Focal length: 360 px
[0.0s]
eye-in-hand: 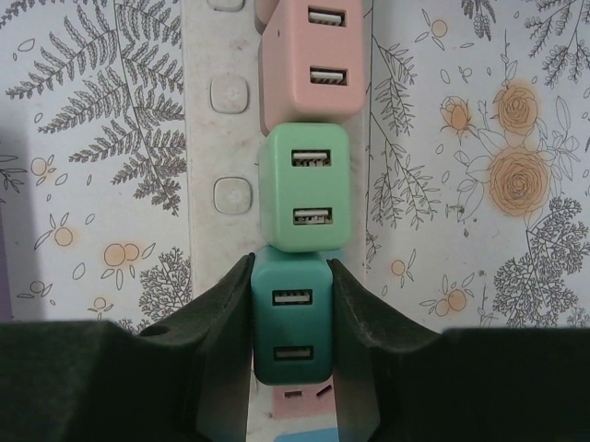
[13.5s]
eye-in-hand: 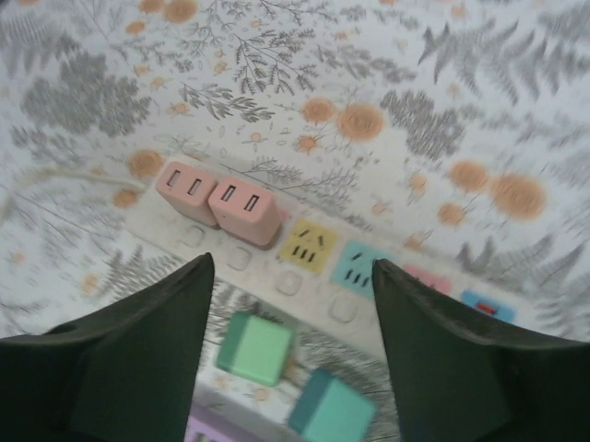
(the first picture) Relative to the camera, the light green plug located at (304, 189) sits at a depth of 11.1 centimetres.
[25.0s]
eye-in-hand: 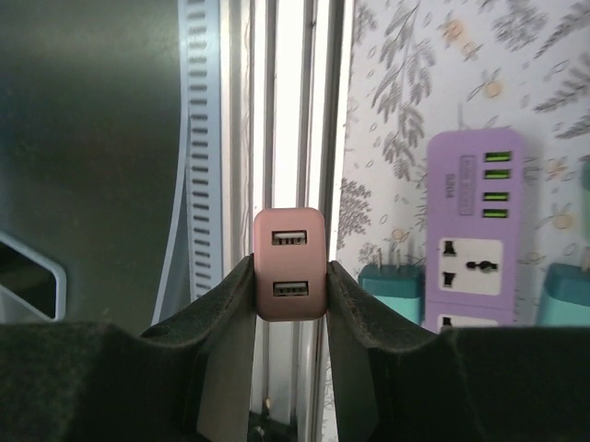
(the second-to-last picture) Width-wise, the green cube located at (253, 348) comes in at 4.6 centimetres.
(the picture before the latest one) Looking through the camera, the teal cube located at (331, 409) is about 22.8 centimetres away.
